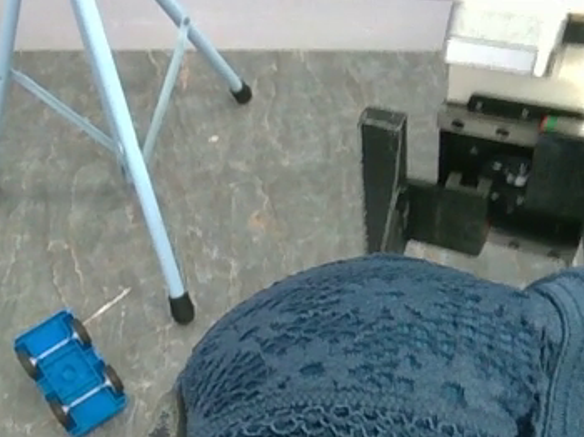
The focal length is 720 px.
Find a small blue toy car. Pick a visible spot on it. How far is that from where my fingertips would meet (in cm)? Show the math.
Where the fingertips would meet: pixel (198, 409), depth ≈ 14.9 cm
Small blue toy car: pixel (80, 387), depth ≈ 57.4 cm
Ahead = object depth - fingertip depth = 57.4 - 14.9 = 42.5 cm
Right of the fingertips ≈ -9.9 cm
Down from the fingertips ≈ 3.6 cm
Total distance = sqrt(ahead^2 + right^2 + down^2) = sqrt(42.5^2 + (-9.9)^2 + 3.6^2) = 43.8 cm
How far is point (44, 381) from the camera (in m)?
0.574
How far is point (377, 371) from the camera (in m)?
0.107
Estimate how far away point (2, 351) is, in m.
0.634
